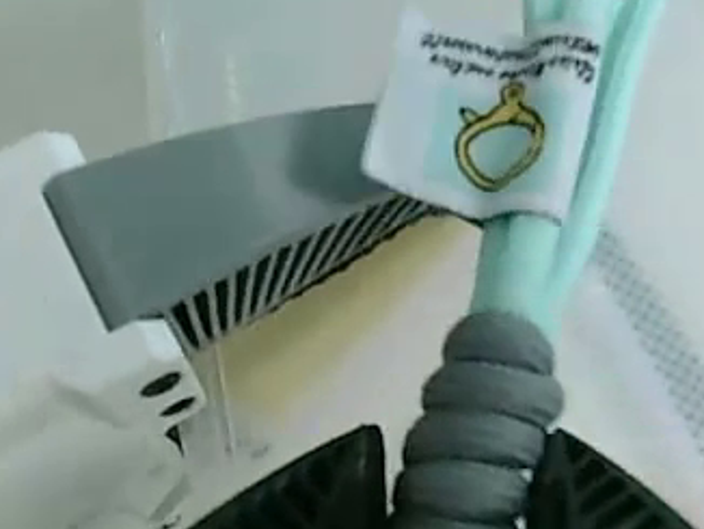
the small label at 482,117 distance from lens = 14.3 centimeters
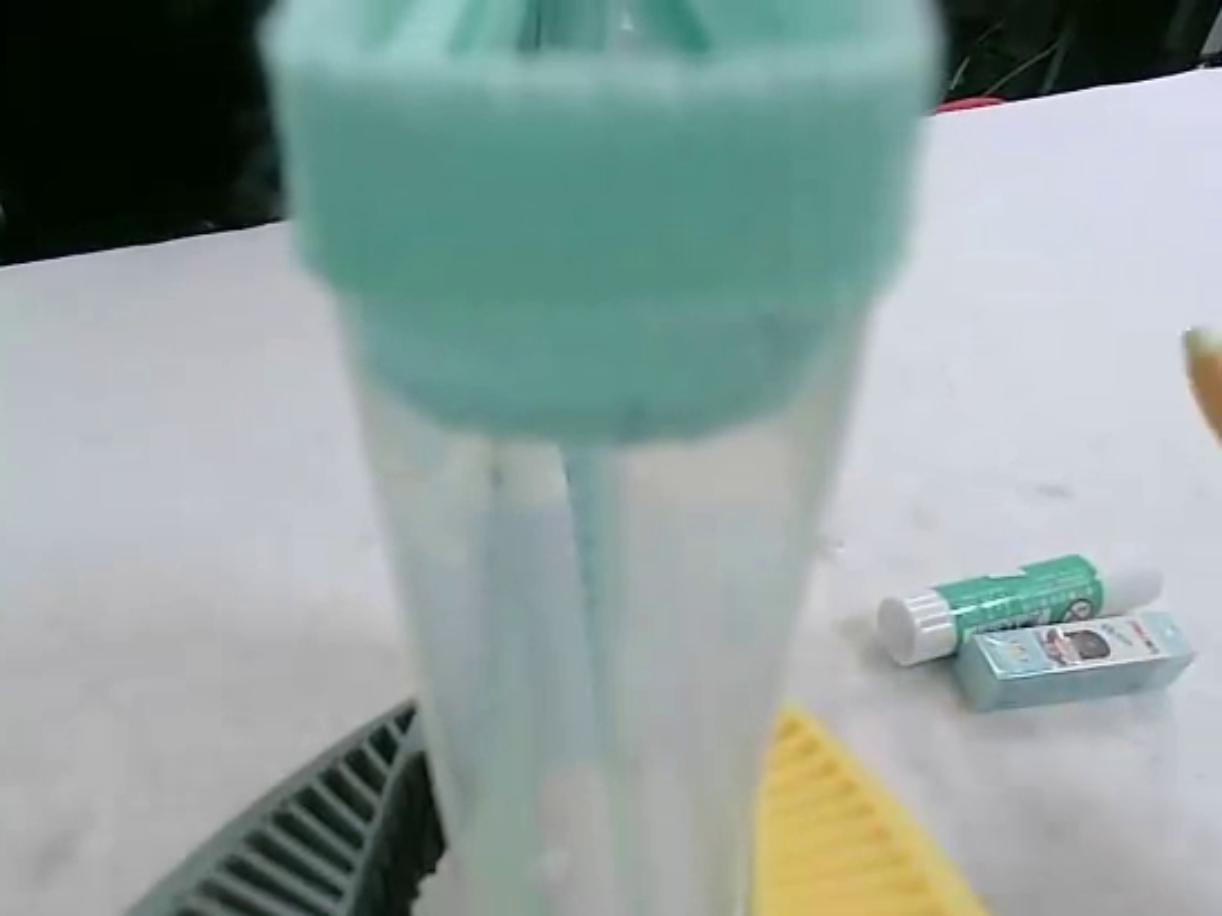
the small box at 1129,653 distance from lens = 27.2 centimeters
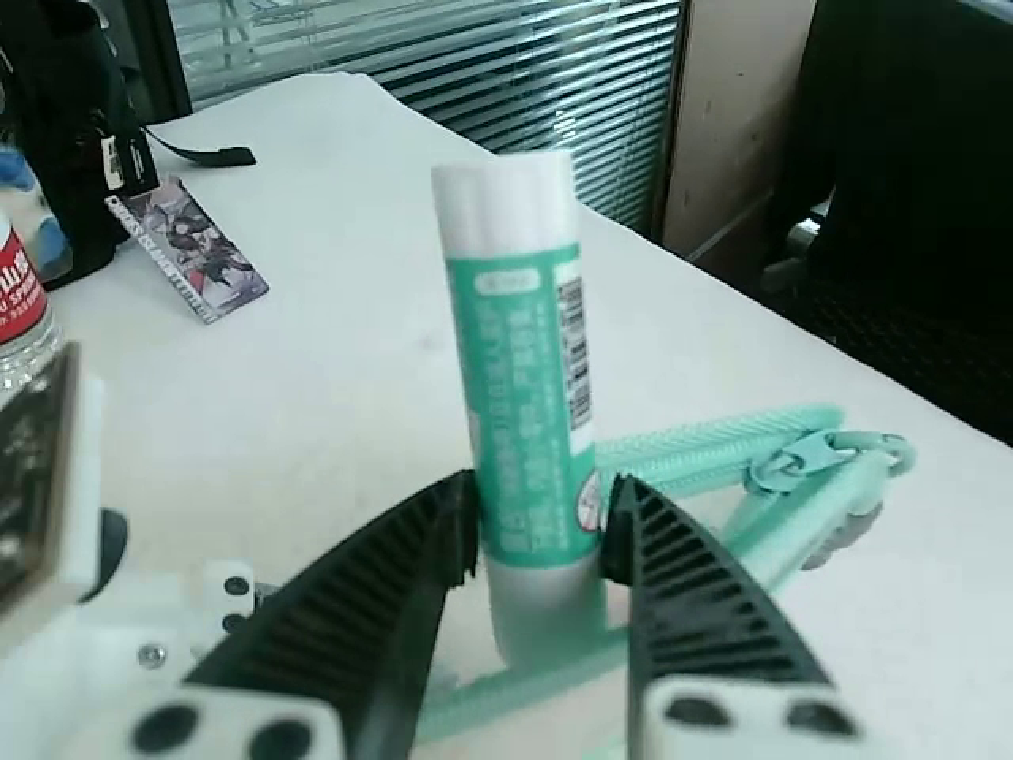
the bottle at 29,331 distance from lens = 38.1 centimeters
